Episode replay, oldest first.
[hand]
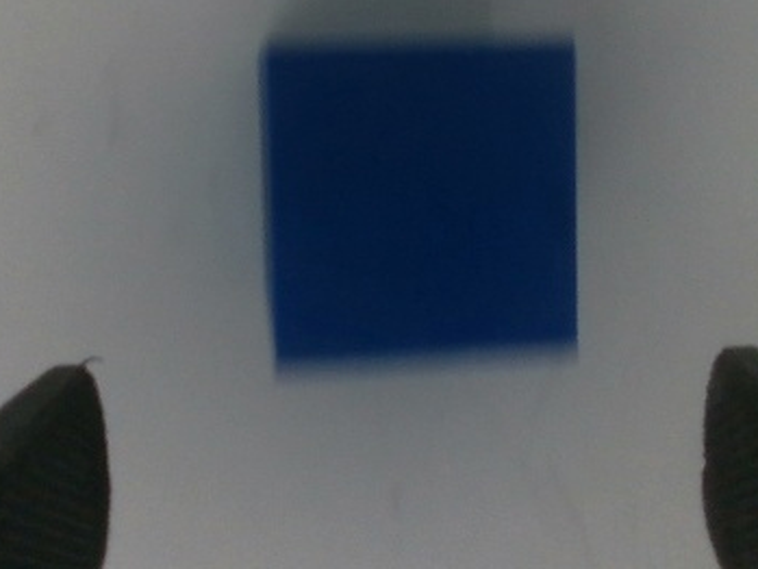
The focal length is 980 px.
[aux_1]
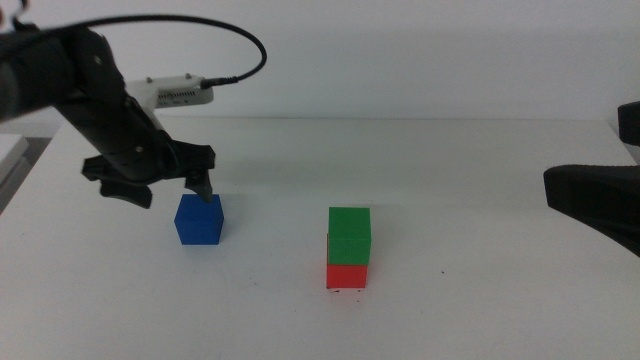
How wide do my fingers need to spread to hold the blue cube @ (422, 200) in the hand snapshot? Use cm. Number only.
5.2
